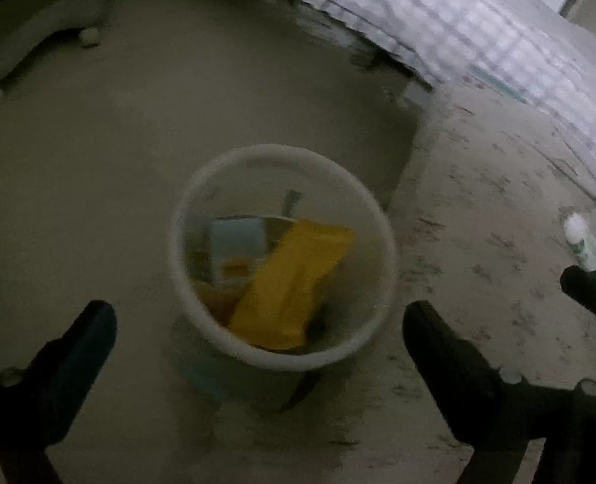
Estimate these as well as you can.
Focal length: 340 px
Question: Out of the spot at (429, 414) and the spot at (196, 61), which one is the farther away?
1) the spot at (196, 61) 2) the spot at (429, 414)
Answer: 1)

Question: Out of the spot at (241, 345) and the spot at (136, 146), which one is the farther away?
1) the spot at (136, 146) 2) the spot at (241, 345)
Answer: 1)

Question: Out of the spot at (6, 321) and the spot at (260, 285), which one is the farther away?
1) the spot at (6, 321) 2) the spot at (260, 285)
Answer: 1)

